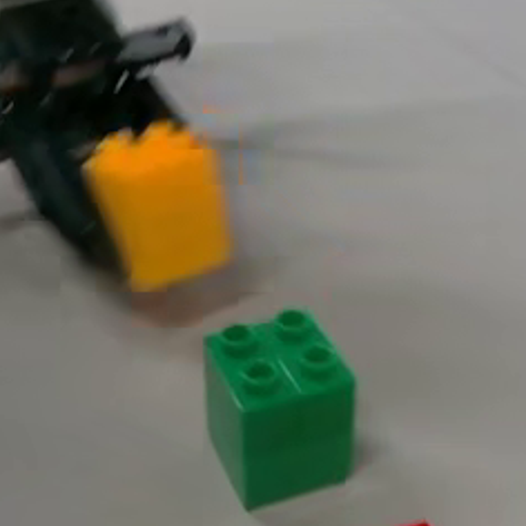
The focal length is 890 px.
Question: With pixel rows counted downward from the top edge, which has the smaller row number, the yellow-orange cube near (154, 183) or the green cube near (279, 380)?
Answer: The yellow-orange cube

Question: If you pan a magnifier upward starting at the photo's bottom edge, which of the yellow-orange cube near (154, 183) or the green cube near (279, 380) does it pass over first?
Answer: The green cube

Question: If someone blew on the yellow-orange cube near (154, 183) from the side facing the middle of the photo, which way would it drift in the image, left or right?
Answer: Left

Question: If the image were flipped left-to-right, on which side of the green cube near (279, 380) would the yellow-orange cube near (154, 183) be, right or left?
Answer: Right

